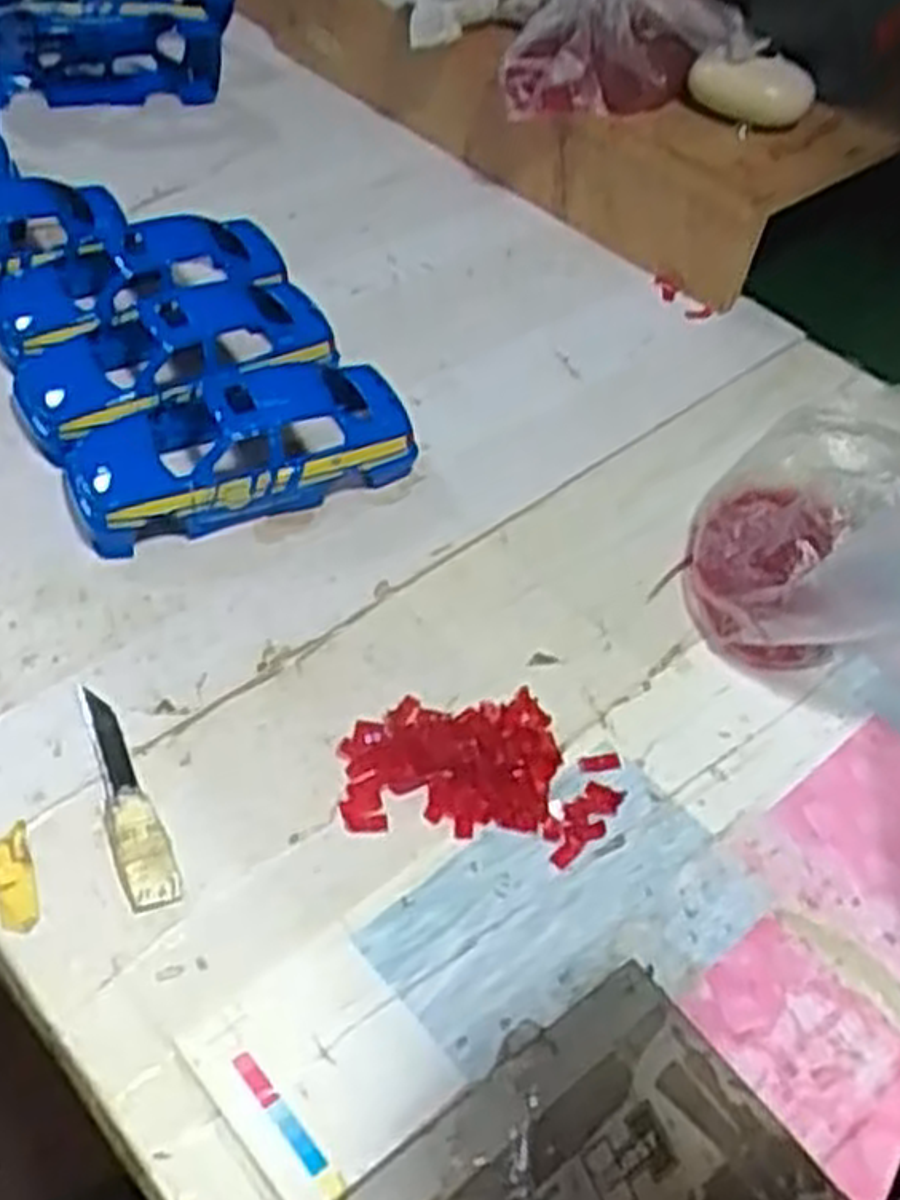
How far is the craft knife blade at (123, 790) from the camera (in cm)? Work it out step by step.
Endpoints: (87, 687), (153, 911)
Physical size: about 7.0 cm
Apparent size = sqrt((153 - 87)^2 + (911 - 687)^2) = 234 px
Focal length: about 1190 px
Depth = focal length * physical size / apparent size = 1190 * 7.0 / 234 = 35.6 cm
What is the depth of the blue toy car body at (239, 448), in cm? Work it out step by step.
Endpoints: (64, 495), (402, 404)
Physical size: about 13.2 cm
Apparent size = sqrt((402 - 64)^2 + (495 - 404)^2) = 350 px
Depth = focal length * physical size / apparent size = 1190 * 13.2 / 350 = 44.9 cm
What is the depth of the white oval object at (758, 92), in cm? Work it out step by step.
Endpoints: (687, 91), (816, 93)
Physical size: about 6.2 cm
Apparent size = sqrt((816 - 687)^2 + (93 - 91)^2) = 129 px
Depth = focal length * physical size / apparent size = 1190 * 6.2 / 129 = 57.2 cm
